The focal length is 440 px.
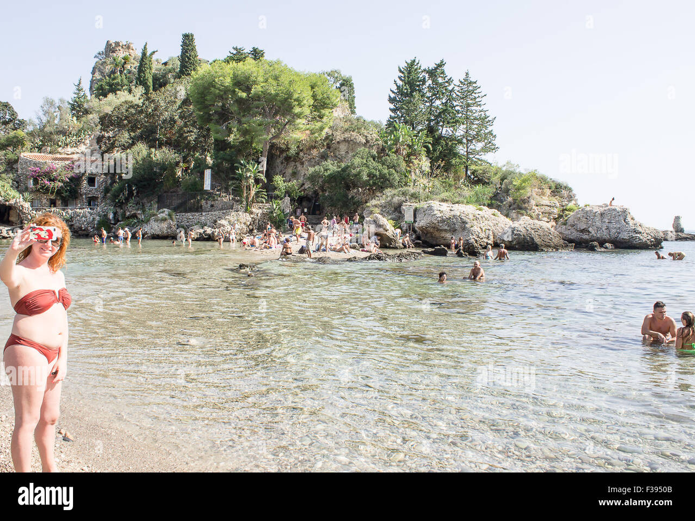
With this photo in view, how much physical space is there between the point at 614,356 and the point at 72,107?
73.3m

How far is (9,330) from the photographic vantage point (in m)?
7.88

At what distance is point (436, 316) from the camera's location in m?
10.2

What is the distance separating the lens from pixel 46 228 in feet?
9.99

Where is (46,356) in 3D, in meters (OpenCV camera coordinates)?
(-2.08, 0.66, 3.04)

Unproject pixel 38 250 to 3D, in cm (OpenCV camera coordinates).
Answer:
(-215, -7, 307)

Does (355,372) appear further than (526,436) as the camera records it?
Yes

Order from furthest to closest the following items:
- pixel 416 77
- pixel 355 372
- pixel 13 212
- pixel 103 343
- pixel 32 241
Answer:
pixel 416 77 → pixel 13 212 → pixel 103 343 → pixel 355 372 → pixel 32 241

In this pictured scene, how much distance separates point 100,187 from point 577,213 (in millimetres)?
46705

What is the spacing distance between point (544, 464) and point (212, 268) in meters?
16.7

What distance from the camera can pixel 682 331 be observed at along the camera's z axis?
7.72 metres

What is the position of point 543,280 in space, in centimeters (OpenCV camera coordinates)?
(755, 77, 1704)

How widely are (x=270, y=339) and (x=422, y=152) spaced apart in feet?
129

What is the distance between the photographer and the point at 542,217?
144 ft

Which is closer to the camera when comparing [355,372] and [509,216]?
[355,372]

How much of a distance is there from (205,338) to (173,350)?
820 millimetres

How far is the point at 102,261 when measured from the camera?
20.9 m

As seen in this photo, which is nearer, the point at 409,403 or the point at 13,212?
the point at 409,403

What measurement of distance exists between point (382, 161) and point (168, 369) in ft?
117

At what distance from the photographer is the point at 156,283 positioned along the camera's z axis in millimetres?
14309

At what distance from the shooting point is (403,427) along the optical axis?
4511 millimetres
